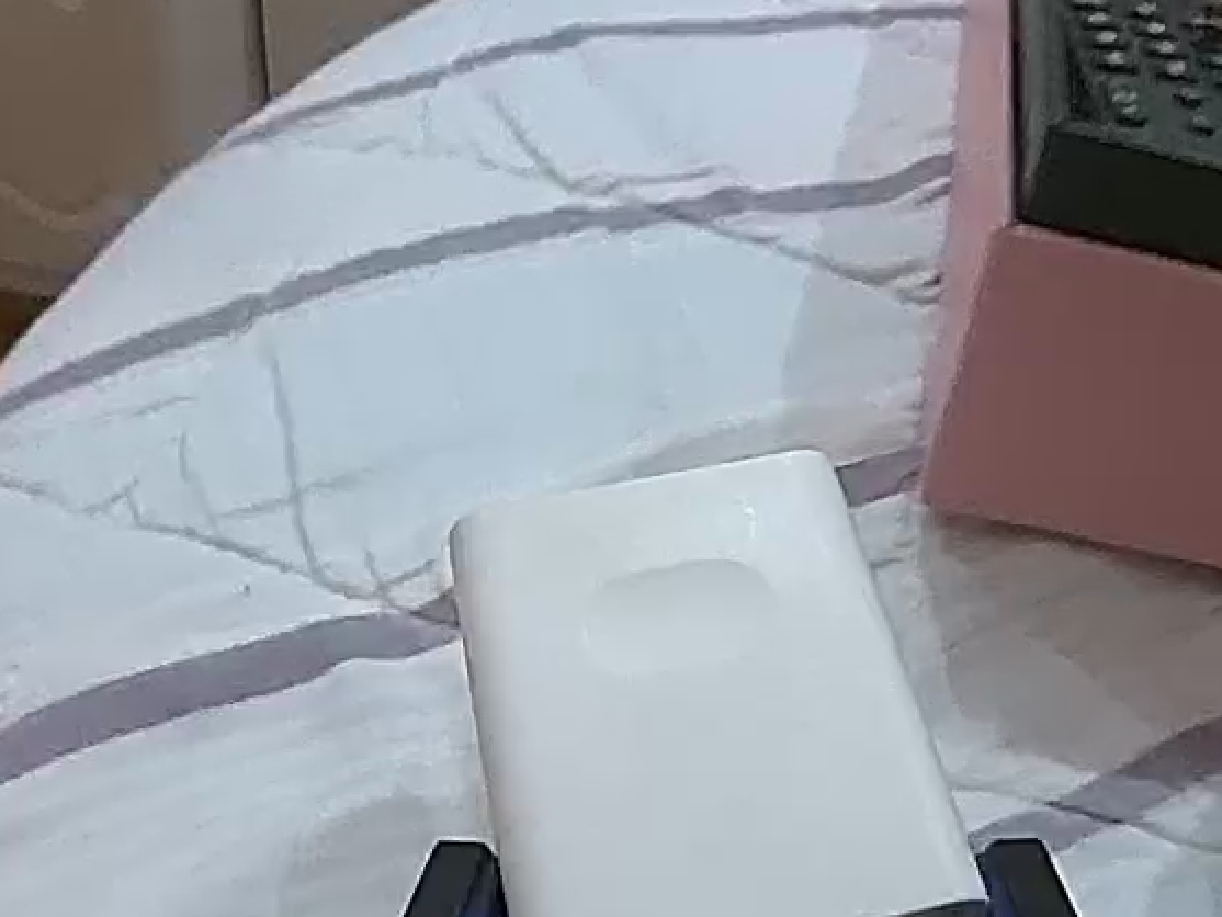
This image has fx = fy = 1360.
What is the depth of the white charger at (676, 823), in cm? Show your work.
Real size ≈ 3.8 cm
Opposite edges: (498, 855), (941, 776)
Size in the image = √((941 - 498)² + (855 - 776)²) = 450 px
Depth = focal length × real size / size in the image = 1360 × 3.8 / 450 = 11.5 cm
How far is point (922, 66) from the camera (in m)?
0.288
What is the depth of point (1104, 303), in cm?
16.1
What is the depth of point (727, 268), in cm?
22.8
